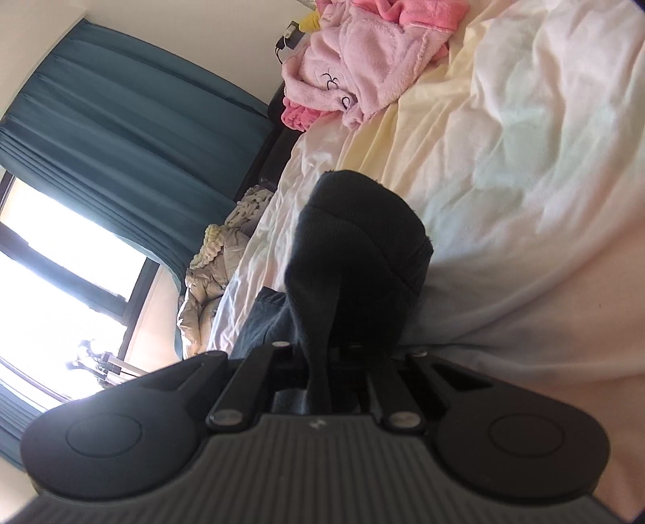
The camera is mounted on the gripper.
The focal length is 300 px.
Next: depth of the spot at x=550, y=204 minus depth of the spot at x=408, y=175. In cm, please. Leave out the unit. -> -14.9
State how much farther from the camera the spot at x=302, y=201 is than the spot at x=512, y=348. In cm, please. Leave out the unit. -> 37.1
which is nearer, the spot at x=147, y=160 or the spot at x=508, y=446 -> spot at x=508, y=446
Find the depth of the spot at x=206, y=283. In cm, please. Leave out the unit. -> 118.6
